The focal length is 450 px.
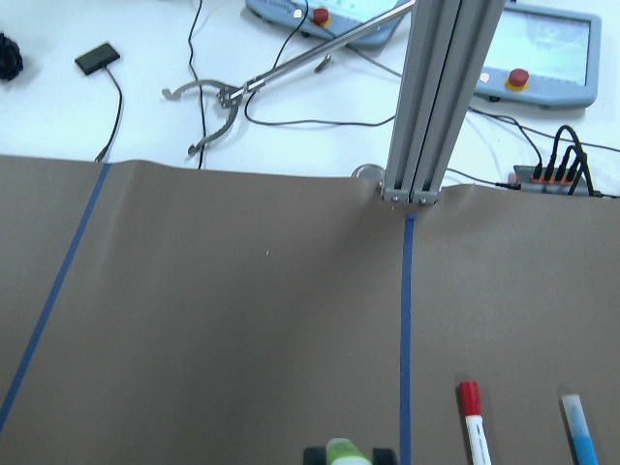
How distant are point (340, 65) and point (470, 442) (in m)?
0.659

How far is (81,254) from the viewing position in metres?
0.549

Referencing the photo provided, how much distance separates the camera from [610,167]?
73.2cm

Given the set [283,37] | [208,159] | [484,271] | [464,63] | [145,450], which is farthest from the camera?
[283,37]

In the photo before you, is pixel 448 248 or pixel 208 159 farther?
pixel 208 159

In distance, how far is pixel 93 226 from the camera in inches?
22.33

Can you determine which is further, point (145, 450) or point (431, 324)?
point (431, 324)

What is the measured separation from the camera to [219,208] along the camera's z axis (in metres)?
0.582

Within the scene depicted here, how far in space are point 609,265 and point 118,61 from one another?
0.823 meters

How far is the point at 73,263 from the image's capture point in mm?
543

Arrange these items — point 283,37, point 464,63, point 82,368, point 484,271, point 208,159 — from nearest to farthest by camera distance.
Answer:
point 464,63 → point 82,368 → point 484,271 → point 208,159 → point 283,37

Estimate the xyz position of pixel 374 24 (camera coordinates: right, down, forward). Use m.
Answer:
(0.107, -0.344, 0.744)

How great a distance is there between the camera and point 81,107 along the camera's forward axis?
2.444ft

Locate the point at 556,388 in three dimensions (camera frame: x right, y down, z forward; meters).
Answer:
(0.232, 0.149, 0.420)

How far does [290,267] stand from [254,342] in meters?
0.097

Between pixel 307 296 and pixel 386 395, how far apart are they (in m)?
0.133

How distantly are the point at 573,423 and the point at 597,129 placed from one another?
0.564 m

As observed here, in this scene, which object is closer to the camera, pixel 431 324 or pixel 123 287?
pixel 431 324

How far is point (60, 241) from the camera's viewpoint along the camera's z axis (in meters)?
0.564

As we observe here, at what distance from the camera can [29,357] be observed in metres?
0.472

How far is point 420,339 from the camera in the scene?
1.505 feet

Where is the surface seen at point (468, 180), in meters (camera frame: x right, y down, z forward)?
(0.244, -0.078, 0.689)

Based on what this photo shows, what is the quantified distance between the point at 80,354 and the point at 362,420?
0.984 ft
